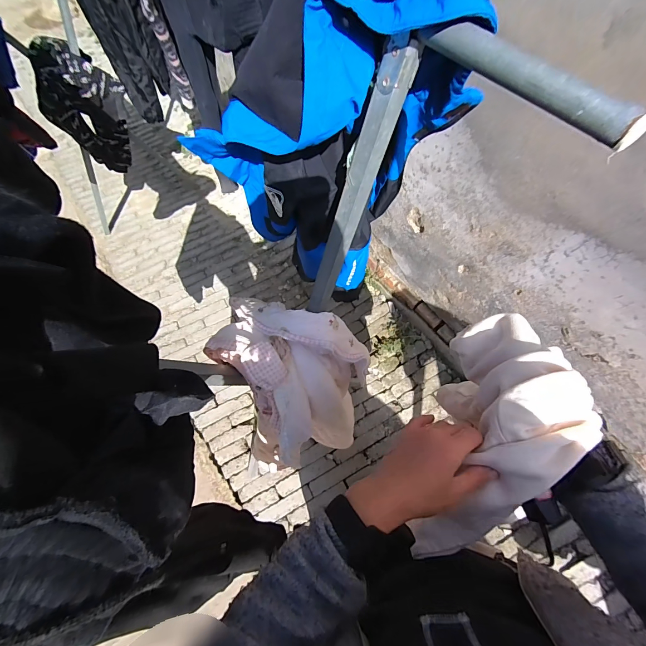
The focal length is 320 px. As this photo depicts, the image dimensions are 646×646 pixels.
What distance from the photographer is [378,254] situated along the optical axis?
1428 millimetres

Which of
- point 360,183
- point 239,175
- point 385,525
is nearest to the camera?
point 385,525

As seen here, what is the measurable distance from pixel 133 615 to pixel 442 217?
1082 millimetres

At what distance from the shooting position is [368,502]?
0.29 meters

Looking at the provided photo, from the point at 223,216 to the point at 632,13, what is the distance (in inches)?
65.68

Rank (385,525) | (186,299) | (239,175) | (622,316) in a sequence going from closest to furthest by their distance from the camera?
(385,525)
(239,175)
(622,316)
(186,299)

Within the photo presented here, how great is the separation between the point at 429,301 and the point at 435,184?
19.79 inches

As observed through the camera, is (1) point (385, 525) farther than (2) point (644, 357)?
No

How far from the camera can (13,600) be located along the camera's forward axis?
0.16 meters

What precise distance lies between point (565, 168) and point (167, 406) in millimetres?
836

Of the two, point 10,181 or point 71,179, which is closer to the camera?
point 10,181

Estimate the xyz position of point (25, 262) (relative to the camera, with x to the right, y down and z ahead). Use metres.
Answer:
(-0.246, -0.051, 0.267)

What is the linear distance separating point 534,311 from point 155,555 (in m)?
1.00

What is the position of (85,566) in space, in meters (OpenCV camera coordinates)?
(-0.130, 0.134, 0.177)

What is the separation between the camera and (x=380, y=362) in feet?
4.65

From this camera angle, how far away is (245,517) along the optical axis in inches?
22.63

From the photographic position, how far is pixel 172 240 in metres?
1.77

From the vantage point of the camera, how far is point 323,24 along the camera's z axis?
28.0cm

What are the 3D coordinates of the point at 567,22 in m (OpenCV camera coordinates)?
(0.406, -0.498, 0.533)

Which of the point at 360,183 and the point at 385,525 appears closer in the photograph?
the point at 385,525

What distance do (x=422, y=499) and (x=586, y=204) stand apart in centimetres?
70.3

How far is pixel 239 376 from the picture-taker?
555 mm

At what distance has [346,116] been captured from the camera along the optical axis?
325mm
